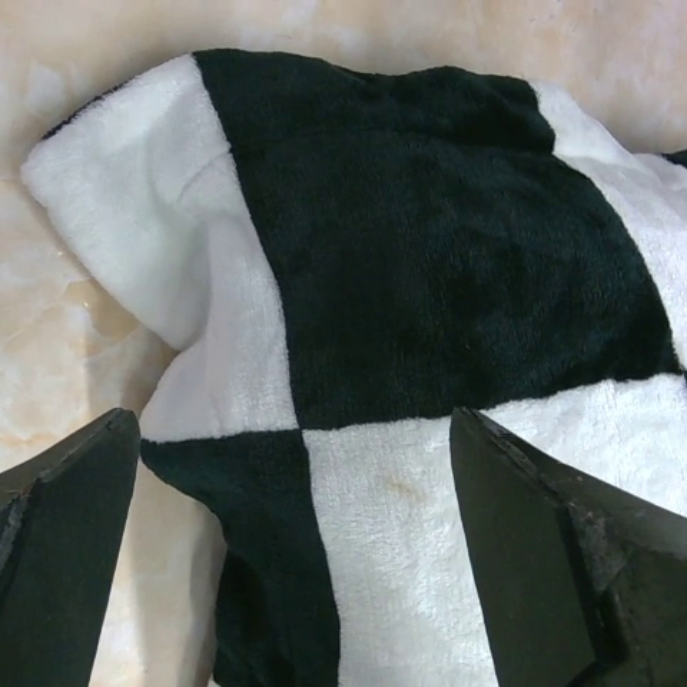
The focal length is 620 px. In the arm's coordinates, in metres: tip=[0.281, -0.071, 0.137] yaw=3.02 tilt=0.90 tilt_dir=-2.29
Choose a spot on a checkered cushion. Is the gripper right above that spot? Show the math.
Checkered cushion: pixel (398, 249)
Going straight down, the gripper lands at: (113, 350)
Offset right in the image ≈ 0.064 m
Offset up in the image ≈ 0.041 m
Image right, in the arm's axes = (cos(yaw), sin(yaw)) = (cos(3.02), sin(3.02)) = (-0.993, 0.121)
Image up, in the arm's axes = (-sin(yaw), cos(yaw)) = (-0.121, -0.993)
Move = offset right × image right + offset up × image up = 0.064 × (-0.993, 0.121) + 0.041 × (-0.121, -0.993) = (-0.069, -0.033) m
Target = tip + move = (0.281, -0.071) + (-0.069, -0.033) = (0.212, -0.104) m
Length of the move = √((-0.069)² + (-0.033)²) = 0.076 m
Lined up (within 0.02 m)? 0.076 ≥ 0.02, so no
